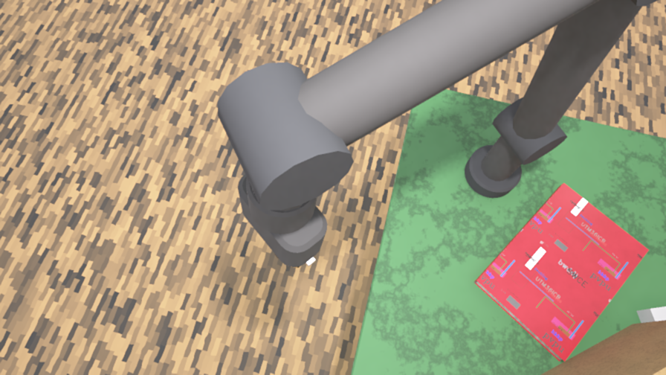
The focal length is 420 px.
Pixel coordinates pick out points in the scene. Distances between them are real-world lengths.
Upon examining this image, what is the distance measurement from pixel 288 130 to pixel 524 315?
0.561 m

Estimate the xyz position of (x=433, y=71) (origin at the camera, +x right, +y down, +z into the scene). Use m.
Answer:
(0.064, -0.073, 0.268)

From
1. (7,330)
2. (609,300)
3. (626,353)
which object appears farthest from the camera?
(7,330)

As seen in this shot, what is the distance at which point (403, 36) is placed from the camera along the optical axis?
0.267m

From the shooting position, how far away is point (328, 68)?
27.7cm

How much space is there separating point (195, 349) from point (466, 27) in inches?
56.93

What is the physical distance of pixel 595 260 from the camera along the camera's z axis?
2.253ft

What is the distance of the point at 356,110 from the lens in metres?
0.267

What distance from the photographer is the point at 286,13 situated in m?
1.992

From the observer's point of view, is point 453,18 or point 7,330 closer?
point 453,18

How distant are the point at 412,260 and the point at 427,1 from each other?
5.590ft

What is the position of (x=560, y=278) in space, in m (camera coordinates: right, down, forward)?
(0.363, 0.145, 0.675)

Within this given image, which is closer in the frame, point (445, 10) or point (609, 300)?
point (445, 10)

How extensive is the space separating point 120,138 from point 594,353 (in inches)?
68.26

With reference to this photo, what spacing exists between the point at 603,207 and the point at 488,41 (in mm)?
615

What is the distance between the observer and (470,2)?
26.4cm

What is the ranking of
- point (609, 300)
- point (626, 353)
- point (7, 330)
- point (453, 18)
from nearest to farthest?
point (453, 18), point (626, 353), point (609, 300), point (7, 330)

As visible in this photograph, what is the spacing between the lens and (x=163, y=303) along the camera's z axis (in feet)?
4.887

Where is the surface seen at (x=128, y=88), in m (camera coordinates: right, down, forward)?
(-0.879, -0.427, 1.826)

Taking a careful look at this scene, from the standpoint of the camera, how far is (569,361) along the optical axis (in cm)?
62.8

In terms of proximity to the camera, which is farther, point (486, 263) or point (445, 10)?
point (486, 263)

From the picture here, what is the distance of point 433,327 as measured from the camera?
25.98 inches

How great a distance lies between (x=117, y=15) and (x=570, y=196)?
2.053 metres
